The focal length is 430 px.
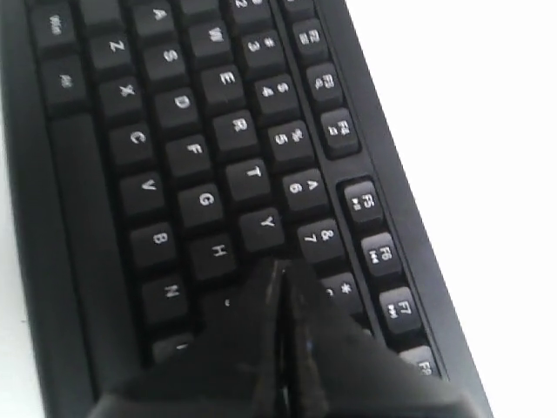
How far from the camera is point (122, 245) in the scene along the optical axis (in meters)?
0.152

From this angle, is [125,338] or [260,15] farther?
[260,15]

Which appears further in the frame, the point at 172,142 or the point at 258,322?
the point at 172,142

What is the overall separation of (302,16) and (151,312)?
0.126m

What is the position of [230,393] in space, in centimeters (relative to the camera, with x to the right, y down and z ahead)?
(-0.6, 2.5, 5.4)

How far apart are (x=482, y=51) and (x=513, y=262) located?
0.094 meters

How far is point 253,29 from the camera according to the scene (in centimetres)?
17.2

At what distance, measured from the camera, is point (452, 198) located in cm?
17.9

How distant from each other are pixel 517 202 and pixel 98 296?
16.7cm

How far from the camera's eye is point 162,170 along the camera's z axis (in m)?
0.159

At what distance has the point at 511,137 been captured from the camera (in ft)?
0.612

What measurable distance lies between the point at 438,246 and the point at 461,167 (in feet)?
0.117

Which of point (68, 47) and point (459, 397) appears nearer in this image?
point (459, 397)

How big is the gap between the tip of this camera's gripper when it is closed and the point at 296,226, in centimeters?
4.1

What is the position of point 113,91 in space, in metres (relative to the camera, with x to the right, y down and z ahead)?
(-0.062, -0.038, 0.164)

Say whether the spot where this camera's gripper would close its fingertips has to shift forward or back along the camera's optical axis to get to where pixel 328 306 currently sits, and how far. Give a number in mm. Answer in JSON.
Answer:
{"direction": "back", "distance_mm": 32}

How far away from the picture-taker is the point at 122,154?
159mm

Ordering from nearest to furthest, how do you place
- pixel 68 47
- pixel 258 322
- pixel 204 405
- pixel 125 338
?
pixel 204 405 < pixel 258 322 < pixel 125 338 < pixel 68 47

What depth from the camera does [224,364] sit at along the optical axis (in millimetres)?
64

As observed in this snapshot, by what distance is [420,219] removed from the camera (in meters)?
0.157

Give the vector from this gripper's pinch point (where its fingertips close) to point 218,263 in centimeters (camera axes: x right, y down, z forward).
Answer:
(-2.3, -0.9, 3.0)

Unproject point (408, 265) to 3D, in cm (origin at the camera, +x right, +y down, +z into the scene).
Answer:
(4.6, 2.6, 15.3)

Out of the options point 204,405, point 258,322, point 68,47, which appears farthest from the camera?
point 68,47

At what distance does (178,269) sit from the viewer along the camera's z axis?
0.151 m

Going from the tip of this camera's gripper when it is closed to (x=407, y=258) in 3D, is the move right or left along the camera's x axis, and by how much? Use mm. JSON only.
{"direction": "right", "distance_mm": 45}

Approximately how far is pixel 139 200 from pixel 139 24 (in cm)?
7.1

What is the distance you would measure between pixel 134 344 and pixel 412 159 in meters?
0.129
